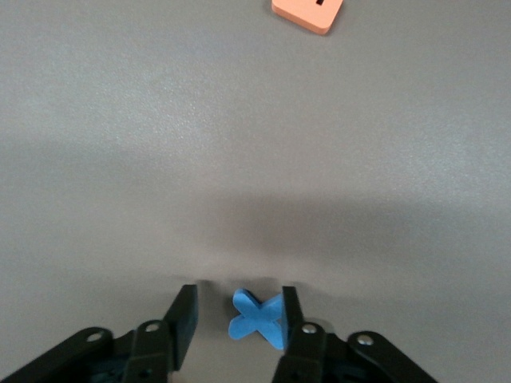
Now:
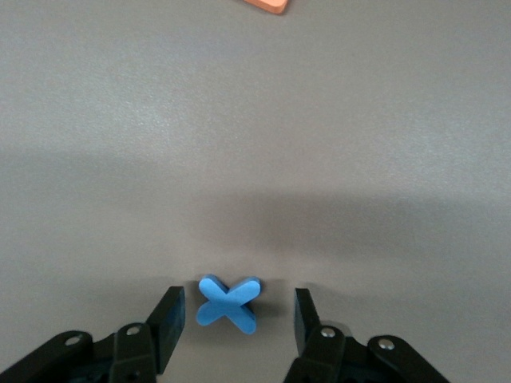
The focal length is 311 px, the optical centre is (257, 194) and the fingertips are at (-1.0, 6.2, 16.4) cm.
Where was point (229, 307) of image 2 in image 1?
[262, 322]
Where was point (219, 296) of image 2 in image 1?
[253, 311]
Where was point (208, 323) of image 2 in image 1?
[240, 337]
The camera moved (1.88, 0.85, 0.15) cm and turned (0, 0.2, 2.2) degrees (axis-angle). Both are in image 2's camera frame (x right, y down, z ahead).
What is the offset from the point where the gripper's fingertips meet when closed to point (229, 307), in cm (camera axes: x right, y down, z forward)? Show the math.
Same point in image 1: (262, 322)
Lens distortion: small
Without the rotation = (262, 322) rotated by (0, -0.2, -2.2) degrees = (266, 322)
Disparity in x = 266 - 229 = 37 px
Pixels from centre = 266 - 257 = 9 px
Depth = (focal length * move right - pixels from centre * move ahead) / disparity = (311 * 1.88 - 9 * 0.15) / 37 = (584.68 - 1.35) / 37 = 583.33 / 37 = 15.8 cm
Right of the camera = (x - centre x) * depth / focal length = (229 - 257) * 15.8 / 311 = -1.4 cm
Down from the camera = (y - centre y) * depth / focal length = (307 - 194) * 15.8 / 311 = 5.7 cm
Offset = (right, down, depth) - fingertips = (-1.4, 5.7, 15.8) - (-1.0, 6.2, 16.4) = (-0.4, -0.5, -0.6) cm
Is that point where the fingertips would close? yes
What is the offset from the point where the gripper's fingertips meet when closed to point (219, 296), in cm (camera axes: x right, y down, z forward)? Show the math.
Same point in image 1: (253, 311)
Lens distortion: small
Without the rotation = (253, 311) rotated by (0, -0.2, -2.2) degrees = (256, 311)
Disparity in x = 256 - 219 = 37 px
Pixels from centre = 256 - 257 = -1 px
Depth = (focal length * move right - pixels from centre * move ahead) / disparity = (311 * 1.88 - (-1) * 0.15) / 37 = (584.68 - (-0.15)) / 37 = 584.83 / 37 = 15.8 cm
Right of the camera = (x - centre x) * depth / focal length = (219 - 257) * 15.8 / 311 = -1.9 cm
Down from the camera = (y - centre y) * depth / focal length = (296 - 194) * 15.8 / 311 = 5.2 cm
Offset = (right, down, depth) - fingertips = (-1.9, 5.2, 15.8) - (-1.0, 6.2, 16.4) = (-0.9, -1.0, -0.6) cm
Is that point where the fingertips would close? maybe
